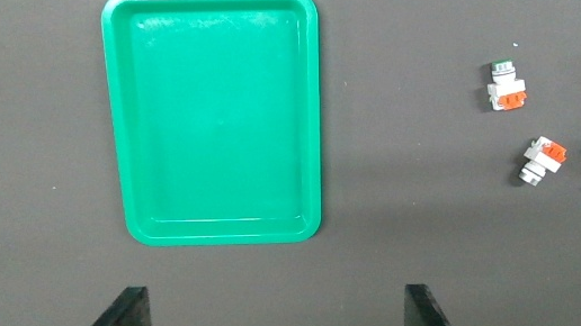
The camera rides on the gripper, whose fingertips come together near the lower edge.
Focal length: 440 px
(1) How does the arm need to move the fingertips, in the gripper frame, to reach the green tray at (213, 118), in cm?
Solution: left 11.5, up 6.7, forward 42.8
